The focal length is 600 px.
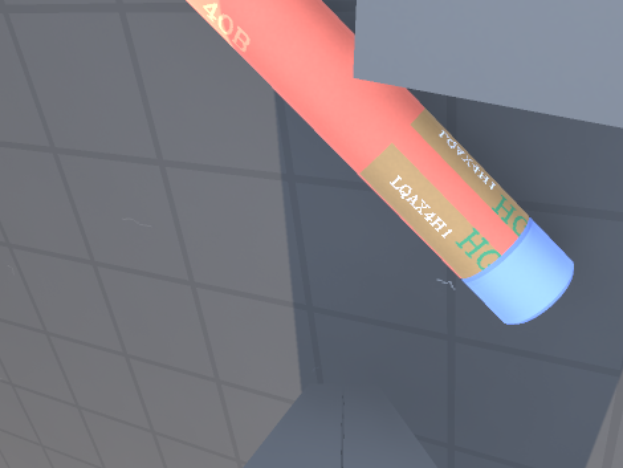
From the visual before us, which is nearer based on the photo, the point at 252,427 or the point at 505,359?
the point at 505,359

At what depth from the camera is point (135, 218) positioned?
0.178 metres

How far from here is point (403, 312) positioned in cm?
15.0

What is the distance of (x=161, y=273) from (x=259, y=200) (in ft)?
0.166

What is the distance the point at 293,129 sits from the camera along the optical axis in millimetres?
137

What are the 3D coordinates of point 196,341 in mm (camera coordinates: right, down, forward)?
(-37, 34, 196)

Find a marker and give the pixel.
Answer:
[351,108]

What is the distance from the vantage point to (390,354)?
159 millimetres

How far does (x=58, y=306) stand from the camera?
0.222 m

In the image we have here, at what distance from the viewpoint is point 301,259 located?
6.16 inches

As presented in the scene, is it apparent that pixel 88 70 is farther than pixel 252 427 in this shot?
No

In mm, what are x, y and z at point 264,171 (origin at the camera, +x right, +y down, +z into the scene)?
(-11, -15, 147)

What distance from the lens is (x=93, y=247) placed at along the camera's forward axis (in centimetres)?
19.5

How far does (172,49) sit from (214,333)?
0.088 metres

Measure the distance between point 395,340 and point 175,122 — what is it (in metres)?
0.079

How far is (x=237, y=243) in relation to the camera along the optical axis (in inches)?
6.47

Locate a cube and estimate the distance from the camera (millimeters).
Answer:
(529, 4), 67 millimeters

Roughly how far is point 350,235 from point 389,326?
0.028 meters
